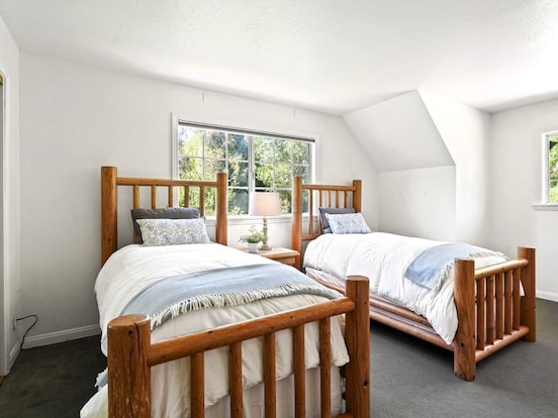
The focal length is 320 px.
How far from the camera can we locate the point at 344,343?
4.59ft

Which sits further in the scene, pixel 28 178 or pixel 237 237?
pixel 237 237

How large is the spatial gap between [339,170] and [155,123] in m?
2.36

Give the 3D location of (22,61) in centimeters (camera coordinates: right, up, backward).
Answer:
(-203, 118, -261)

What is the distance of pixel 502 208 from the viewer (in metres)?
3.95

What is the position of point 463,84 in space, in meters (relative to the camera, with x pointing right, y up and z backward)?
(1.87, 1.26, -3.09)

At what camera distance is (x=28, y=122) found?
262 centimetres

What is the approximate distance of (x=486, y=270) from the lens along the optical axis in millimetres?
2139

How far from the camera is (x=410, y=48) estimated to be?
7.88 ft

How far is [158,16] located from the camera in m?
2.08

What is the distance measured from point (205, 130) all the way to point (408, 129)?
7.89ft

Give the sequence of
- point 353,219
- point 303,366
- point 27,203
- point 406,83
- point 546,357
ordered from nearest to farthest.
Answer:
point 303,366, point 546,357, point 27,203, point 406,83, point 353,219

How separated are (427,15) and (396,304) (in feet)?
6.78

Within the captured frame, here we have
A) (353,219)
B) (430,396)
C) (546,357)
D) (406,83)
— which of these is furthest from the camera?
(353,219)

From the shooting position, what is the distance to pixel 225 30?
2212mm

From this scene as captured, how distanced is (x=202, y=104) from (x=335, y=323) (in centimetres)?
276

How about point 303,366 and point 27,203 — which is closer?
point 303,366

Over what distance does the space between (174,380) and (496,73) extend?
345cm

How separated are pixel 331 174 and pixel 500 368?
9.08 feet

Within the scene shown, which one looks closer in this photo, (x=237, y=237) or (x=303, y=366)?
(x=303, y=366)

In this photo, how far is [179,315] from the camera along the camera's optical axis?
114 cm

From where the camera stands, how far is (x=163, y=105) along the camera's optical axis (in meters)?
3.16

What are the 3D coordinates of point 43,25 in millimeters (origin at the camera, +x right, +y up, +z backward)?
(-1601, 1255, -2243)
